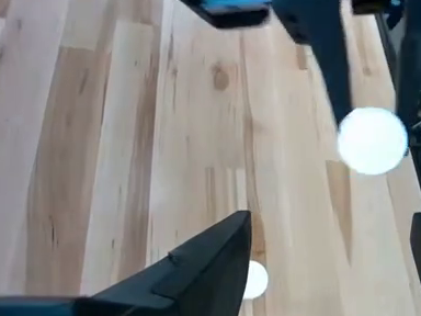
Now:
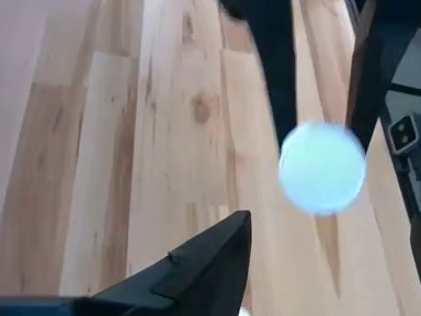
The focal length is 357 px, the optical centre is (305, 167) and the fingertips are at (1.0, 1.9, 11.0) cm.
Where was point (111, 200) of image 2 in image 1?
[134, 160]
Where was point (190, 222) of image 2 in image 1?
[208, 185]
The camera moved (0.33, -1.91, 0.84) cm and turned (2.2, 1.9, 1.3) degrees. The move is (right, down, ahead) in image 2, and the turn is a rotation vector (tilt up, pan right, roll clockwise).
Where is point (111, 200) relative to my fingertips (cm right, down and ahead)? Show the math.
Match in image 1: (134, 160)
Lens distortion: small
With the camera's turn undone = (134, 160) rotated by (-2.2, -1.9, -1.3) degrees = (119, 178)
Parallax in y = 178 - 200 = -22 px
Pixels from centre = 178 - 167 = 11 px
Depth = (focal length · move down - pixels from centre · move ahead) / parallax = (357 · (-1.91) - 11 · 0.84) / (-22) = (-681.87 - 9.24) / (-22) = -691.11 / (-22) = 31.4 cm
Right of the camera ≈ -17.3 cm
Down from the camera ≈ 2.9 cm
From the fingertips = (right, down, depth) - fingertips = (-17.3, 2.9, 31.4) - (1.0, 1.9, 11.0) = (-18.3, 1.0, 20.4) cm
Between the fingers? no
